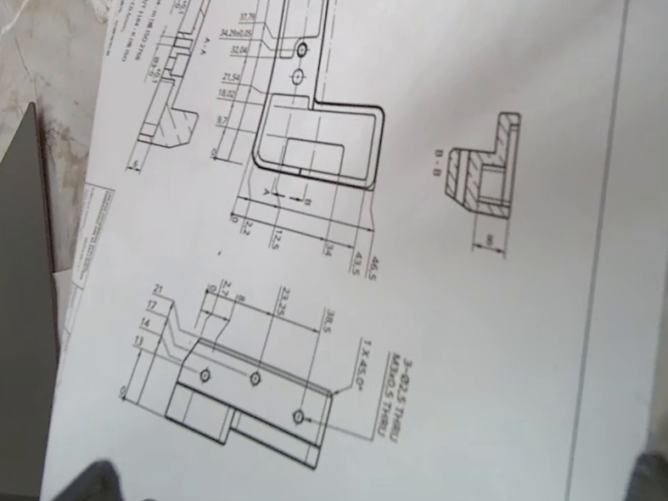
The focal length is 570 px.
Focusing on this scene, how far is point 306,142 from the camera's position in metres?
0.161

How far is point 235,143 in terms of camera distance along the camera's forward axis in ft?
0.610

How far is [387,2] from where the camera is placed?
0.450 feet

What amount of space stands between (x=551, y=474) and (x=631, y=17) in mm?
80

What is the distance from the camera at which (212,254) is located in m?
0.193

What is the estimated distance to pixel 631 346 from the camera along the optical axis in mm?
99

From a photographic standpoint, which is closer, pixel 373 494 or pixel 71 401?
pixel 373 494

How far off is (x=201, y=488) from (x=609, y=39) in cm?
16.1

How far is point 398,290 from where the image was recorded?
0.447 feet

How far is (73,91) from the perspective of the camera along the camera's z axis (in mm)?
311

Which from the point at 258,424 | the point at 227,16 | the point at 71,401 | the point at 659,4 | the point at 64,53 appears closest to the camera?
the point at 659,4

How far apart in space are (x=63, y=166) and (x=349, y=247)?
23.3 cm

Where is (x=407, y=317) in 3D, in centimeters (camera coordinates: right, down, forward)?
(1.8, 1.4, 13.5)

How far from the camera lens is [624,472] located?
10.1 cm

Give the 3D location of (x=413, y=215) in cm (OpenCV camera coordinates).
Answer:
(1.9, -0.8, 13.3)

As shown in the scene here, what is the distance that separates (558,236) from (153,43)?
187 mm

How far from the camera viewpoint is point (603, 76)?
9.9 cm

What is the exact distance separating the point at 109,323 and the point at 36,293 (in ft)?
0.428

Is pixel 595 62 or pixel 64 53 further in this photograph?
pixel 64 53

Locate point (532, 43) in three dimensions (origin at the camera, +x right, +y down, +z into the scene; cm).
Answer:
(4.0, -3.9, 10.9)

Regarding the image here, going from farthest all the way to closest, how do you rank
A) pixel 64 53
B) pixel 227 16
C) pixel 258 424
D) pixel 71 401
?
1. pixel 64 53
2. pixel 71 401
3. pixel 227 16
4. pixel 258 424

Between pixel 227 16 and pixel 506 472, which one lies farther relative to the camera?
pixel 227 16

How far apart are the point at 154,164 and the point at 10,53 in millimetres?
263
